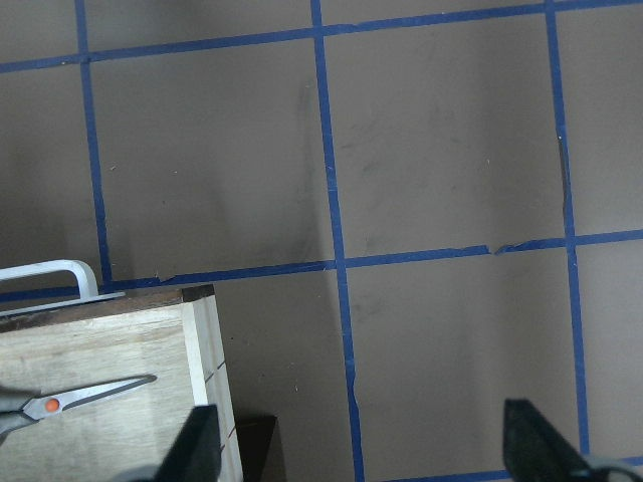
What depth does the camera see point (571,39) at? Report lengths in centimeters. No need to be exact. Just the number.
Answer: 48
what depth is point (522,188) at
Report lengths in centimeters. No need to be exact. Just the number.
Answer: 49
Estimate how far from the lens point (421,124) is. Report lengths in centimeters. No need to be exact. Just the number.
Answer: 48
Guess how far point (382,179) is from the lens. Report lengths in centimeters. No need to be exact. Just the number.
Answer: 49
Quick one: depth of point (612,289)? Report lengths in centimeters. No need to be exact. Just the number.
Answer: 49
